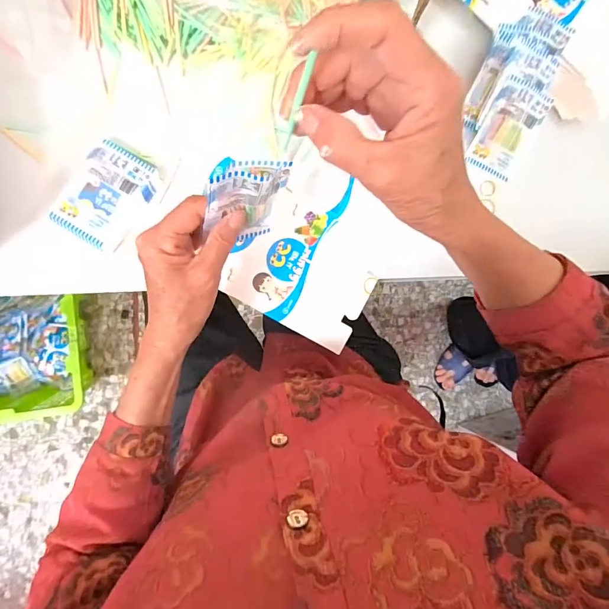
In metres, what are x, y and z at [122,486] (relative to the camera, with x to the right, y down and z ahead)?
(-0.144, 0.144, 0.301)

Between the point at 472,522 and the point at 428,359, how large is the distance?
3.127 ft

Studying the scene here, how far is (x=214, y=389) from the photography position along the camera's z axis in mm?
507

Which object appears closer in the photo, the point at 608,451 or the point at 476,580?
the point at 476,580

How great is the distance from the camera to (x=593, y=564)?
0.593 ft

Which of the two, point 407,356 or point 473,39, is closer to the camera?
point 473,39

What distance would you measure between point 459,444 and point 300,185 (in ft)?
1.056

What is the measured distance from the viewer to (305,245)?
44.2cm

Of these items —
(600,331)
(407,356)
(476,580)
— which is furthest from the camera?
(407,356)

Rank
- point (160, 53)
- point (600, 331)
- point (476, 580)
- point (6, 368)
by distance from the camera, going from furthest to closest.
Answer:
point (6, 368)
point (160, 53)
point (600, 331)
point (476, 580)

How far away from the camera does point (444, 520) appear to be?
229mm

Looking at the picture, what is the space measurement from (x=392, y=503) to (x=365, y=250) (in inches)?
10.89

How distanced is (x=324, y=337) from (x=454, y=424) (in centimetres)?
88.6

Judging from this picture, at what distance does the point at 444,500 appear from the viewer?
238mm

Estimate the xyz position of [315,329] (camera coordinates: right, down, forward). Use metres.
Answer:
(0.013, 0.028, 0.436)

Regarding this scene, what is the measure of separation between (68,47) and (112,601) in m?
0.518

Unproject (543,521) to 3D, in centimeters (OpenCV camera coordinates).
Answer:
(12.9, 11.7, 20.6)

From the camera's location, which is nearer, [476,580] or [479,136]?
[476,580]

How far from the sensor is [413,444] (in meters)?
0.268

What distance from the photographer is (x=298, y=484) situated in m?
0.278

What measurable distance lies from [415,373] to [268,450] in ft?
2.895

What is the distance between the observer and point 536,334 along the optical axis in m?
0.294

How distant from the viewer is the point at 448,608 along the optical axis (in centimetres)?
18.8
